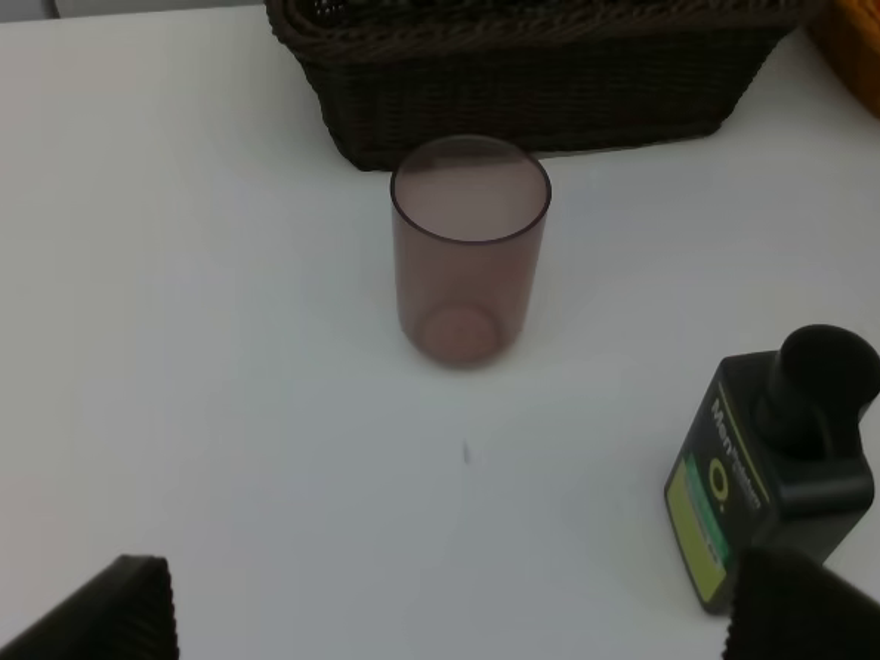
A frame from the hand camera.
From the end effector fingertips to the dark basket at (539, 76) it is 394 millimeters.
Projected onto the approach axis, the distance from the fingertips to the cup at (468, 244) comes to 237 millimeters.
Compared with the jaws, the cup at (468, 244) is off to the right.
